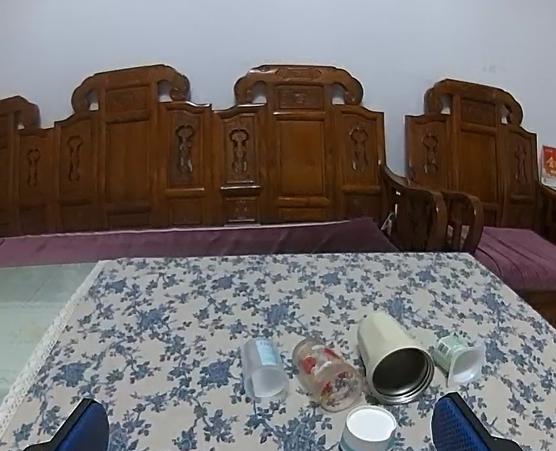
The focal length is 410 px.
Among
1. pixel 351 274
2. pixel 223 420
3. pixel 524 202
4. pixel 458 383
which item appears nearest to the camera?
pixel 223 420

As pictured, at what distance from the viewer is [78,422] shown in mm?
87

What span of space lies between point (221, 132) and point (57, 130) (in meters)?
0.73

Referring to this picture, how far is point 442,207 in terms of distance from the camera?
3.589ft

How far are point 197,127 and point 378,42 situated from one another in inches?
33.30

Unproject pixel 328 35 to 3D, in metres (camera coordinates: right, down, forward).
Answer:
(0.213, -0.809, 1.570)

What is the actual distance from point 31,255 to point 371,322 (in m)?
1.30

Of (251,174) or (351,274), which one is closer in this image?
(351,274)

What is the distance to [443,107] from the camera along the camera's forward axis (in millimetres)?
1650

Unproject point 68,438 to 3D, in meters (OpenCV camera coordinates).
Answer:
(-0.053, 0.051, 0.080)

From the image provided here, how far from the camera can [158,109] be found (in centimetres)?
157.8

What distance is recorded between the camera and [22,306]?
0.74 m

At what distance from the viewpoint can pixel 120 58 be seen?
1.54m

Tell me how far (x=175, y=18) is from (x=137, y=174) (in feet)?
2.26

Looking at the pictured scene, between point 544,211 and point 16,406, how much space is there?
2018mm

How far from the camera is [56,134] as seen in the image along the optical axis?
155.9cm

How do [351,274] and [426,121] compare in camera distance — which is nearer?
[351,274]

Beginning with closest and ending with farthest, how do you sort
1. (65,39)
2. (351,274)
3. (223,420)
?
(223,420), (351,274), (65,39)

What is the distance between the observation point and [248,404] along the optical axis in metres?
0.49

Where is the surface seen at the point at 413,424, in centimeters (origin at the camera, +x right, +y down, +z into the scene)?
(17.7, 25.1, 45.4)

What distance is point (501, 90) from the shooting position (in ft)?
5.31

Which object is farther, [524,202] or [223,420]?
[524,202]

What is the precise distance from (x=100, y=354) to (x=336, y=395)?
38.1 cm
